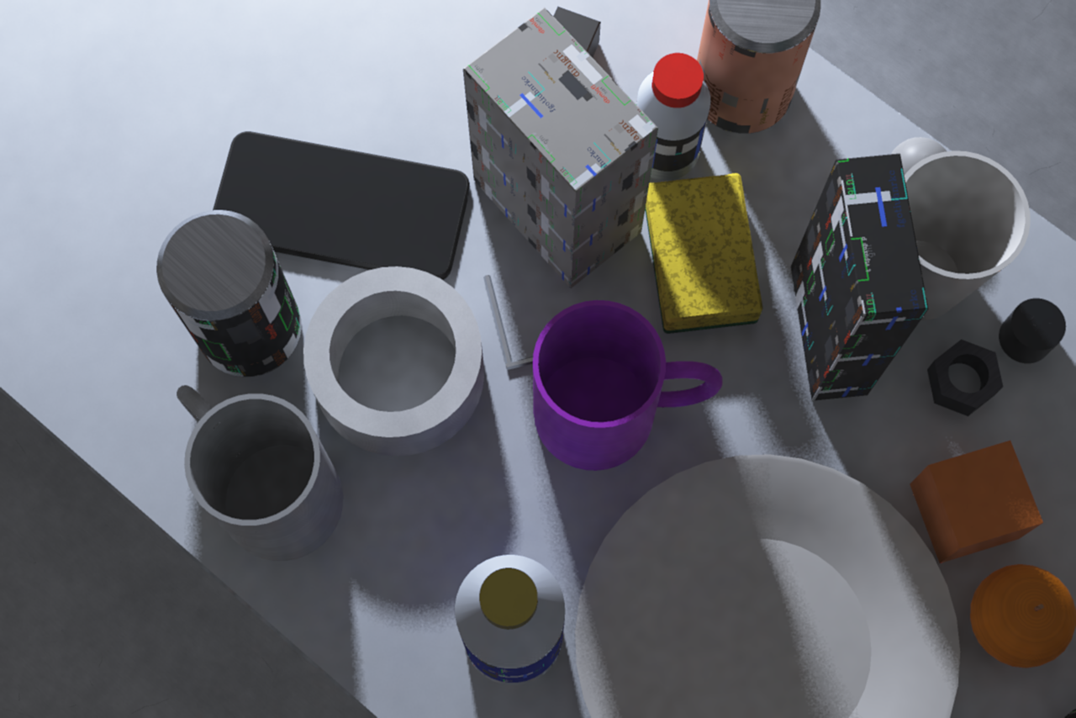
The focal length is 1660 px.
Q: Find the depth of the sponge located at (x=703, y=254).
A: It's 1.031 meters away.
Q: Find the depth of the mug located at (x=605, y=383).
A: It's 1.030 meters away.
Q: Find the depth of the cube located at (x=975, y=501).
A: It's 0.960 meters away.
Q: Find the depth of the surface at (x=555, y=424).
A: It's 0.948 meters away.
Q: Find the depth of the surface at (x=830, y=13).
A: It's 1.890 meters away.
Q: Find the depth of the surface at (x=519, y=307).
A: It's 1.049 meters away.
